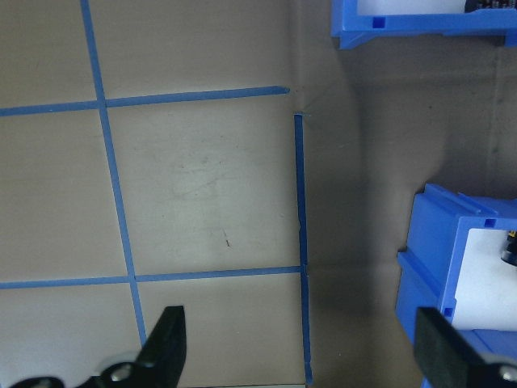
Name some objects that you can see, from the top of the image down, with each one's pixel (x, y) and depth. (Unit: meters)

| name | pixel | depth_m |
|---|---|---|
| blue plastic bin | [352, 29] | 0.331 |
| blue plastic bin | [442, 221] | 0.400 |

